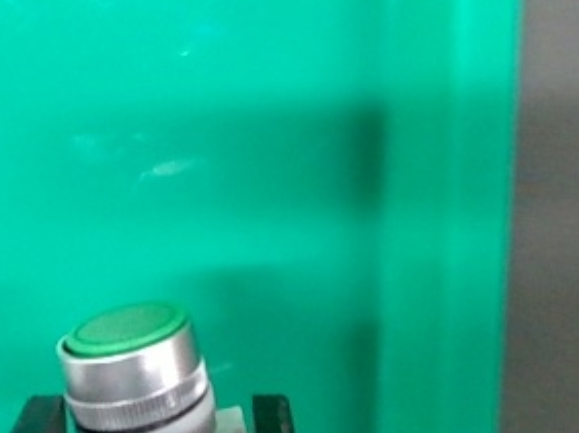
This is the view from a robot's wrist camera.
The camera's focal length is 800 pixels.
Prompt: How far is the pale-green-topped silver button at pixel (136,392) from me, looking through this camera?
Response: The camera is 5.5in from the pale-green-topped silver button at pixel (136,392).

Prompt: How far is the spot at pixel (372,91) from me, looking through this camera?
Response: The camera is 8.5in from the spot at pixel (372,91).

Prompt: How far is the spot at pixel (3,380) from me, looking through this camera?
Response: The camera is 9.0in from the spot at pixel (3,380).

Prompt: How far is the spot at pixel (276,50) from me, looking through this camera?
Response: The camera is 8.3in from the spot at pixel (276,50).

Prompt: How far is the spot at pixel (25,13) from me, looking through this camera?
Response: The camera is 7.9in from the spot at pixel (25,13).

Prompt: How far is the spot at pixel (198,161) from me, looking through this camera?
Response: The camera is 8.5in from the spot at pixel (198,161).

